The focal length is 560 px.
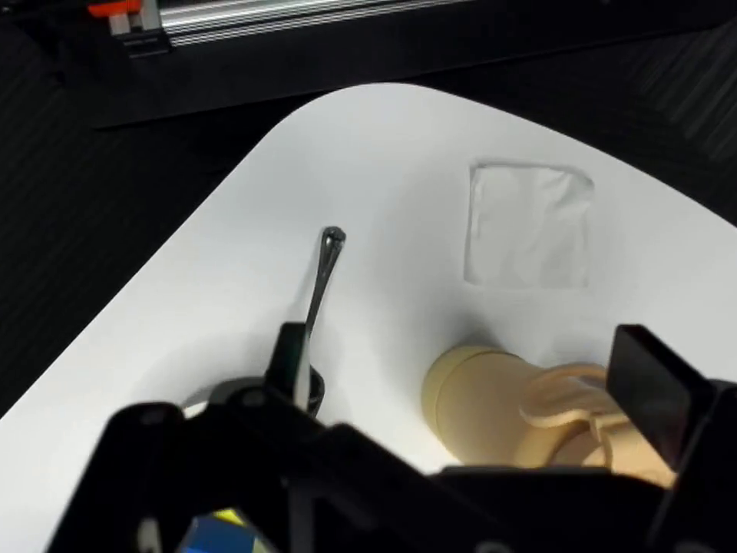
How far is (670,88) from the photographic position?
1.363m

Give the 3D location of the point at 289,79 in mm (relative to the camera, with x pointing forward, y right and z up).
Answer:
(484, -69, 170)

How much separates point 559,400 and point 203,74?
14.98 inches

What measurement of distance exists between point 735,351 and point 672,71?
1069 millimetres

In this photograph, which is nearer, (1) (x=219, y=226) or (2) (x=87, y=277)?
(1) (x=219, y=226)

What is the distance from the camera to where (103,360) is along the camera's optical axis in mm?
465

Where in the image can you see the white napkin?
(529, 226)

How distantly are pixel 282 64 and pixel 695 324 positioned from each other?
0.440 meters

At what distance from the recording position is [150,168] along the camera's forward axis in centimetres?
120.0

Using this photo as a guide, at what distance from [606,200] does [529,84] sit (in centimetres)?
89.5

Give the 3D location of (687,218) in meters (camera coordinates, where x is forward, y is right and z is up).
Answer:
(0.528, 0.292, 0.053)

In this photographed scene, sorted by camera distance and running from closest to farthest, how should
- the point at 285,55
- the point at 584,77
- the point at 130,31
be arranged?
the point at 130,31
the point at 285,55
the point at 584,77

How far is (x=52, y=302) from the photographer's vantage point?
1.176 m

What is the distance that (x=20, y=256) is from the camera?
1.166 meters

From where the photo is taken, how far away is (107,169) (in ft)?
3.899

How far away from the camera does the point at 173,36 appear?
0.454 metres

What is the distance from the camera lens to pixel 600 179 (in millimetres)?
516

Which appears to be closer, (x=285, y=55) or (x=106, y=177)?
(x=285, y=55)
